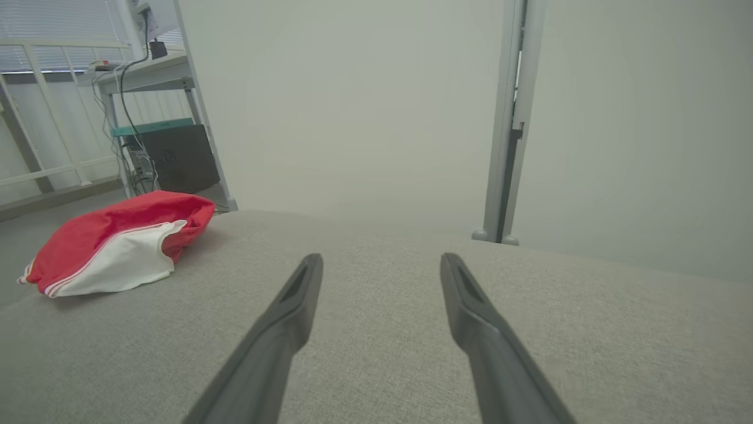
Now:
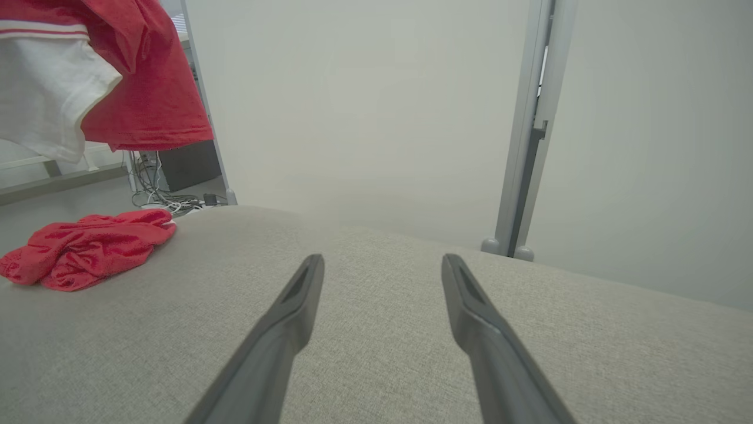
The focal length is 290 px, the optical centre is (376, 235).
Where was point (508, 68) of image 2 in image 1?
[487, 75]
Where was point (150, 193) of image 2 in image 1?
hidden
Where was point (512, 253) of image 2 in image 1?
[499, 242]
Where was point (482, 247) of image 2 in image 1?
[472, 237]
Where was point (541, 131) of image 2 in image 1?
[519, 131]
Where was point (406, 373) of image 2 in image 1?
[415, 329]
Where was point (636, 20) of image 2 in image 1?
[596, 29]
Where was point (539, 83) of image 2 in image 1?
[515, 87]
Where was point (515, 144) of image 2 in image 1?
[497, 143]
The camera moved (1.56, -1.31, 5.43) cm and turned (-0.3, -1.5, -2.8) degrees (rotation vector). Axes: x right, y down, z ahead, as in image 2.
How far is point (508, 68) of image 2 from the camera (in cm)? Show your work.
Same point in image 1: (487, 75)
Lens distortion: small
Without the rotation = (487, 75) rotated by (0.3, 1.5, 2.8) degrees = (504, 77)
Disparity in y = 77 − 68 = 9 px, too small to triangulate
Depth ≈ 53.4 cm
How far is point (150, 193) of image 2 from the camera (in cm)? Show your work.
Same point in image 1: hidden, so can't triangulate
Depth ≈ 171.2 cm
